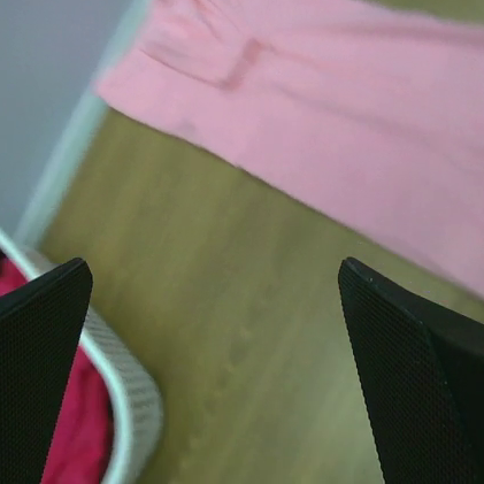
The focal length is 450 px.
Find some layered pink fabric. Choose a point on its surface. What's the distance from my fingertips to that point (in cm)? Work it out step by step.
Where the fingertips would meet: pixel (213, 263), depth ~ 14.9 cm
Layered pink fabric: pixel (440, 136), depth ~ 36.9 cm
Forward = object depth - fingertip depth = 36.9 - 14.9 = 22.0 cm
Right of the fingertips ~ 17.9 cm
Down from the fingertips ~ -8.1 cm
Distance = sqrt(forward**2 + right**2 + down**2) = sqrt(22.0**2 + 17.9**2 + (-8.1)**2) = 29.5 cm
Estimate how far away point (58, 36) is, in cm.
54.4
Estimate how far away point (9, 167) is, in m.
0.565
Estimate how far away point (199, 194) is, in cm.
47.0
